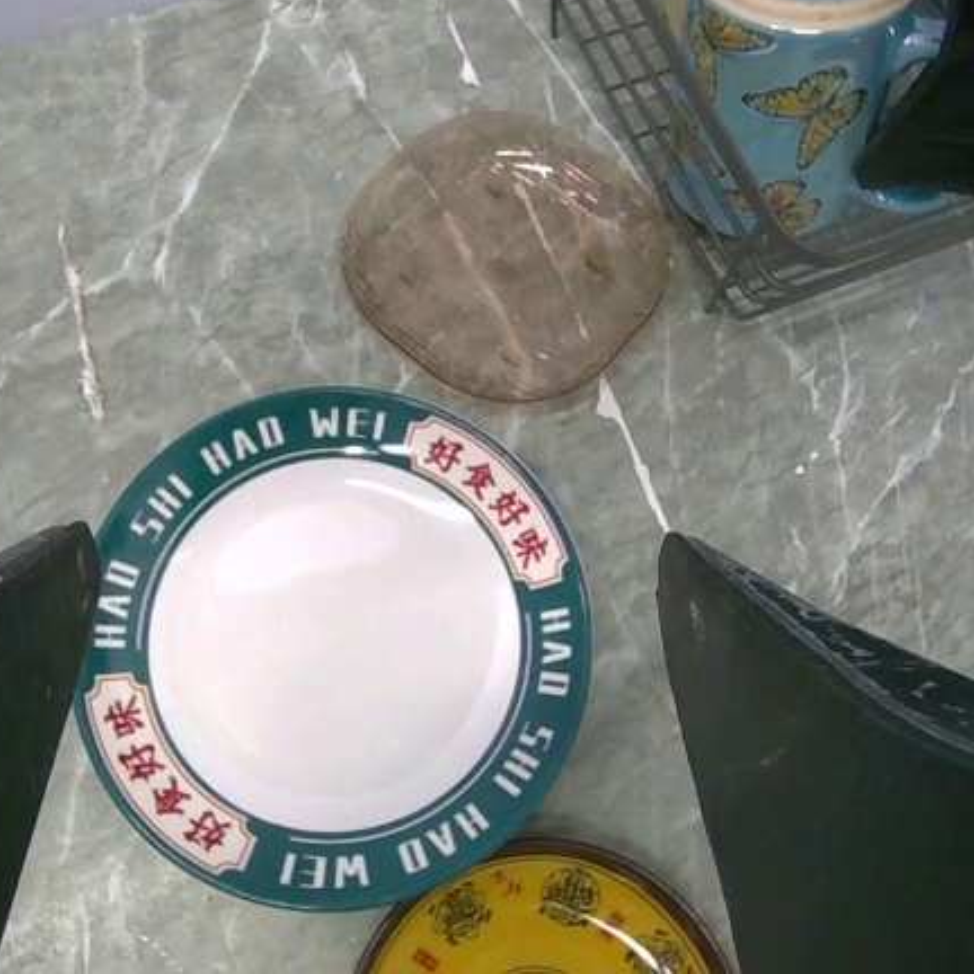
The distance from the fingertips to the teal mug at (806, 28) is 0.297 m.
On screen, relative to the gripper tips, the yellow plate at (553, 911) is lower.
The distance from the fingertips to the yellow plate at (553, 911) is 0.282 m.
